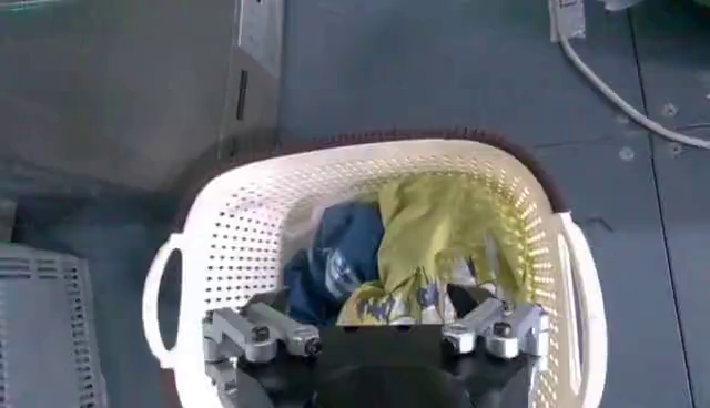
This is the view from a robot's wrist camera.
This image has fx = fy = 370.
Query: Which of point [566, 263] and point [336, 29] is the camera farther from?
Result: Point [336, 29].
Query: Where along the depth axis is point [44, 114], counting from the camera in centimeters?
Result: 35.5 cm.
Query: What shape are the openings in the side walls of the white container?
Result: They are small and roundish.
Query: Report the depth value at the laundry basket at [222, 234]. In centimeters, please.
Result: 50.4 cm.
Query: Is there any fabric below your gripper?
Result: Yes, there is.
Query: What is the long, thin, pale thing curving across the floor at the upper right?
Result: It looks like a cable.
